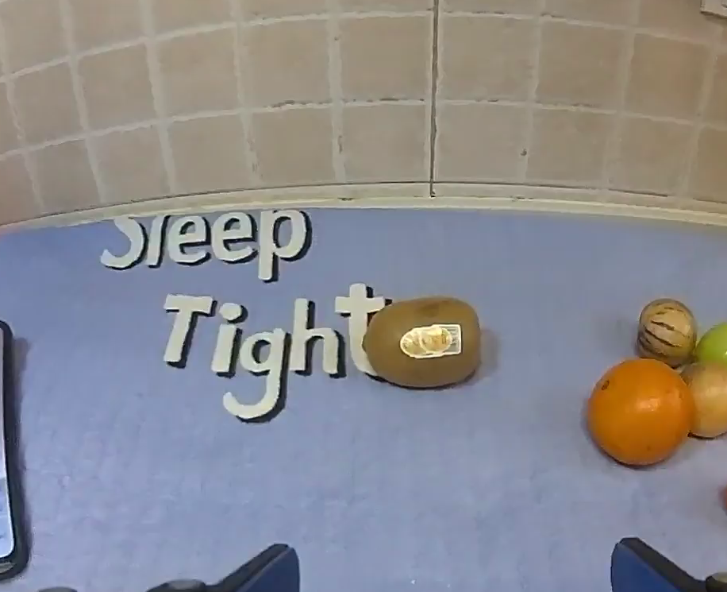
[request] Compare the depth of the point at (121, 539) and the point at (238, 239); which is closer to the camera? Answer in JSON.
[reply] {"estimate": "point at (121, 539)"}
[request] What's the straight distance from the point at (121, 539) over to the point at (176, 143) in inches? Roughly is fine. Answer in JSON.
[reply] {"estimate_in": 13}
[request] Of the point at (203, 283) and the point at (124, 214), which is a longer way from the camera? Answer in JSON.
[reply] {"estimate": "point at (124, 214)"}
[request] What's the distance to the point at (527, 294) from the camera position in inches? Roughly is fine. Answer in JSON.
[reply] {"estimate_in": 16}
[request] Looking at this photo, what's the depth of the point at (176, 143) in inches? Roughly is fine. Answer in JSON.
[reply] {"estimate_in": 19}
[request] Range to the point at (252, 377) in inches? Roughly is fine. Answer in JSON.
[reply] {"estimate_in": 14}
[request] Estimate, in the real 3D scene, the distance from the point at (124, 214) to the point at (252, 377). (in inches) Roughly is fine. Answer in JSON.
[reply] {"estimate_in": 10}
